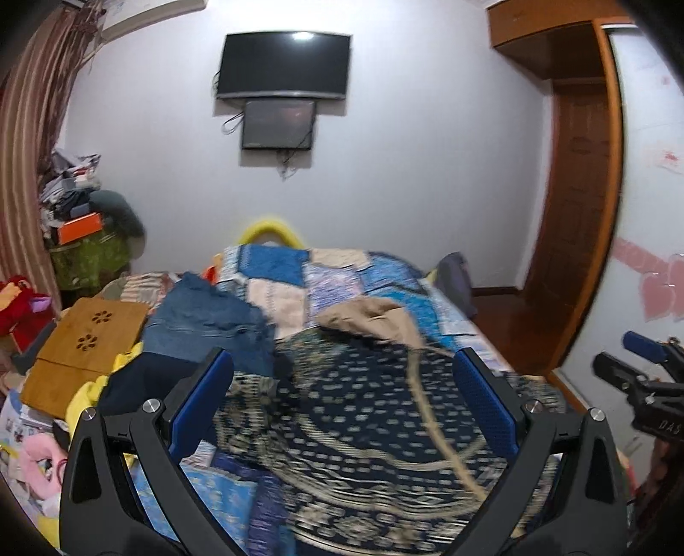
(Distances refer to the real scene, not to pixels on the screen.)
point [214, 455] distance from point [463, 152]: 1.91 m
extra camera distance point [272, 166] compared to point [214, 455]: 1.05 m
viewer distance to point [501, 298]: 1.97 m
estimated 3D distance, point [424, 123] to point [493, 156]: 0.60 m
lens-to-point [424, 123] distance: 1.38 m
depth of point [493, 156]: 1.53 m
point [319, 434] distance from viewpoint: 0.33 m
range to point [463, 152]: 1.49 m
